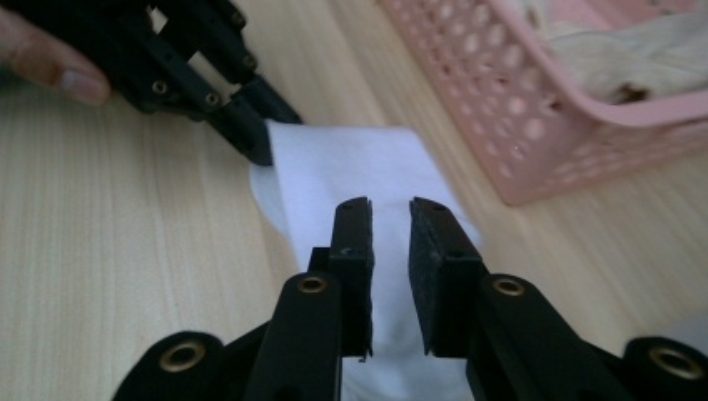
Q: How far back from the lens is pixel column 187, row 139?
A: Approximately 8.5 in
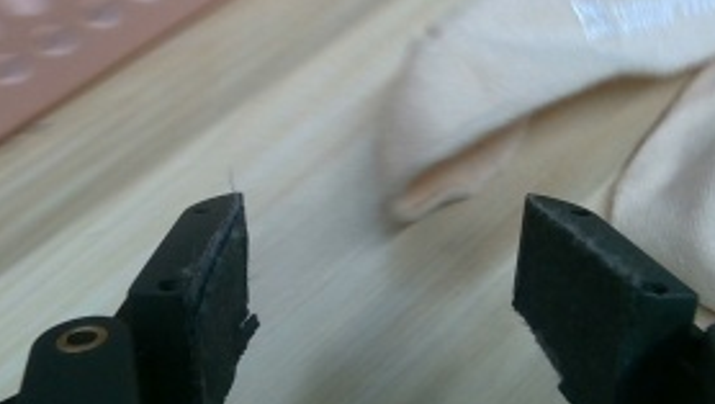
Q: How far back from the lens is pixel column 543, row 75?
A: Approximately 5.5 in
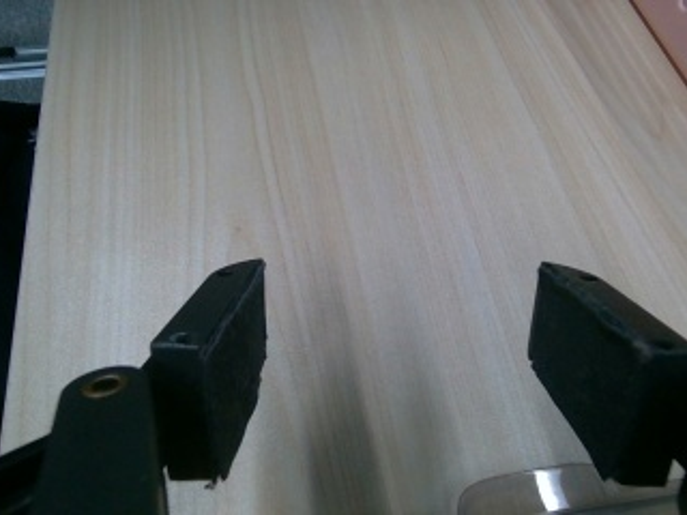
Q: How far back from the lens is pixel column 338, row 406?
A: Approximately 5.3 in
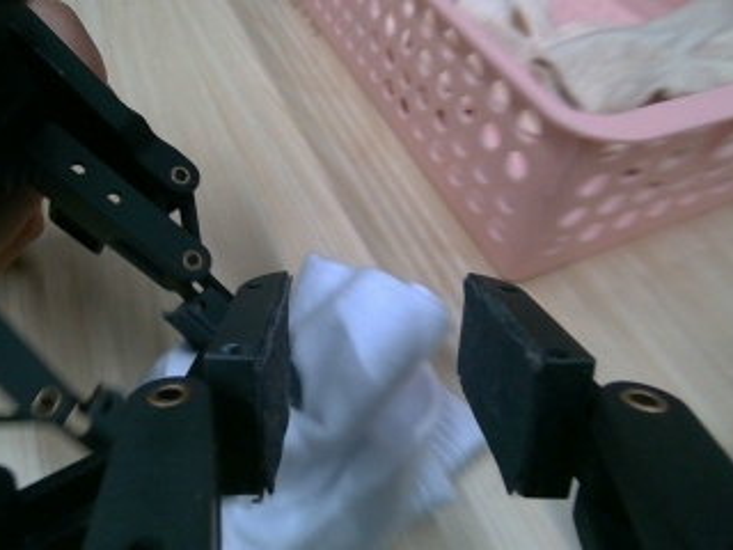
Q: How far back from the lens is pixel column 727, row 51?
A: Approximately 7.9 in
